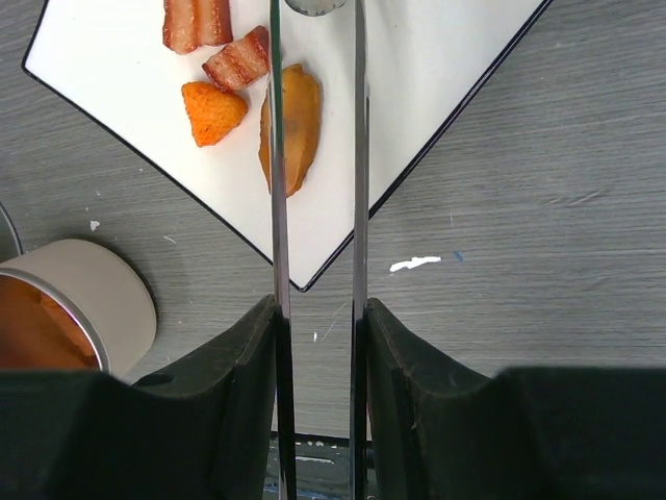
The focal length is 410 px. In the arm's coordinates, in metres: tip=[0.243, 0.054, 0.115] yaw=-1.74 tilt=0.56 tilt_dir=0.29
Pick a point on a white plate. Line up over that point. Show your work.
White plate: at (98, 52)
Spot straight below the gripper: (371, 221)
Gap right in the image ≈ -0.155 m
Gap up in the image ≈ 0.093 m
Image right, in the arm's axes = (cos(yaw), sin(yaw)) = (cos(-1.74), sin(-1.74)) = (-0.168, -0.986)
Image up, in the arm's axes = (-sin(yaw), cos(yaw)) = (0.986, -0.168)
Move = gap right × image right + gap up × image up = -0.155 × (-0.168, -0.986) + 0.093 × (0.986, -0.168) = (0.118, 0.137) m
New position = tip + move = (0.243, 0.054) + (0.118, 0.137) = (0.361, 0.191) m
Length of the move = √(0.118² + 0.137²) = 0.181 m
Lined up before the move (within 0.02 m)? 0.181 ≥ 0.02, so no
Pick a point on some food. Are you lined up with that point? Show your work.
Food: at (215, 111)
Spot straight below the gripper: (371, 221)
Gap right in the image ≈ -0.080 m
Gap up in the image ≈ 0.062 m
Image right, in the arm's axes = (cos(yaw), sin(yaw)) = (cos(-1.74), sin(-1.74)) = (-0.168, -0.986)
Image up, in the arm's axes = (-sin(yaw), cos(yaw)) = (0.986, -0.168)
Move = gap right × image right + gap up × image up = -0.080 × (-0.168, -0.986) + 0.062 × (0.986, -0.168) = (0.075, 0.068) m
New position = tip + move = (0.243, 0.054) + (0.075, 0.068) = (0.318, 0.122) m
Length of the move = √(0.075² + 0.068²) = 0.101 m
Lined up (within 0.02 m)? 0.101 ≥ 0.02, so no
